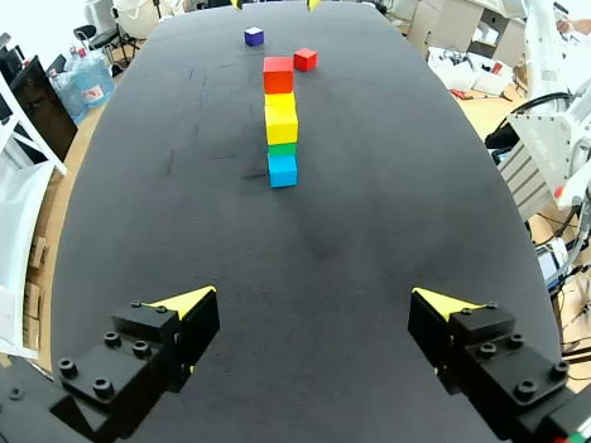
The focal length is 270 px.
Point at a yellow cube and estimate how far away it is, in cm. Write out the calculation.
Position in the image: (282, 119)
Endpoints: (280, 108), (283, 143)
Size in the image = sqrt((283 - 280)^2 + (143 - 108)^2) = 35 px
Physical size: about 3.6 cm
Distance = focal length * physical size / size in the image = 270 * 3.6 / 35 = 27.8 cm
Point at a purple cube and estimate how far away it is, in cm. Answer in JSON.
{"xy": [254, 37], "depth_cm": 47.9}
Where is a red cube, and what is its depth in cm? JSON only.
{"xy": [279, 72], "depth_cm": 25.0}
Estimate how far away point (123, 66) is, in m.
1.777
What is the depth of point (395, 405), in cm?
19.5
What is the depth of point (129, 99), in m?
0.399
